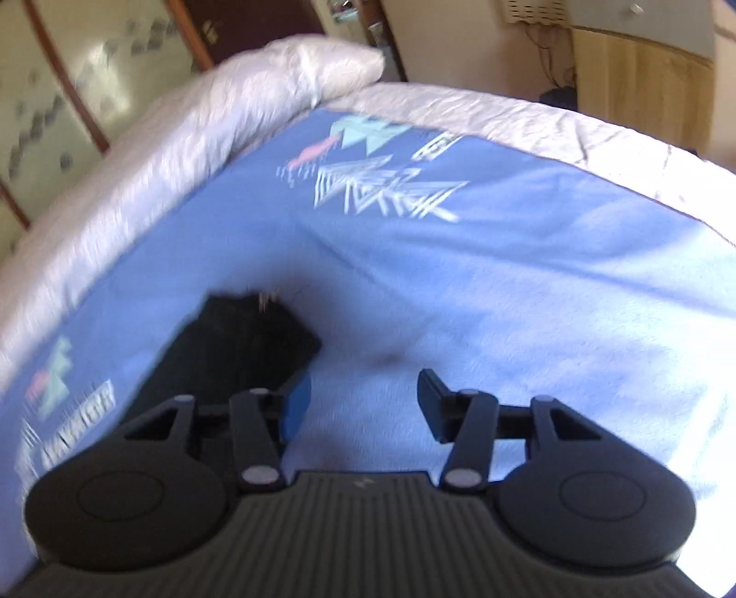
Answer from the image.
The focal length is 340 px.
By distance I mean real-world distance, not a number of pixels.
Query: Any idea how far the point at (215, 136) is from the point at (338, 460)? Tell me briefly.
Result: approx 20.4 inches
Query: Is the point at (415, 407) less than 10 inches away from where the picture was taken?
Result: yes
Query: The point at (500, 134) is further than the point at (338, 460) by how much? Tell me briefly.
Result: By about 6.7 inches.
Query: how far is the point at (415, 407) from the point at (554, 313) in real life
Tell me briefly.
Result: Around 4.0 inches.
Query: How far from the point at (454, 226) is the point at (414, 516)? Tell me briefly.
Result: Best guess: 9.6 inches.
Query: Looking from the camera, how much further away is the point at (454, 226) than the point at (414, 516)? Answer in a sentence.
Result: The point at (454, 226) is farther by 8.5 inches.
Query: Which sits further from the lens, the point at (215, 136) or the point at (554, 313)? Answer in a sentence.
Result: I think the point at (215, 136).
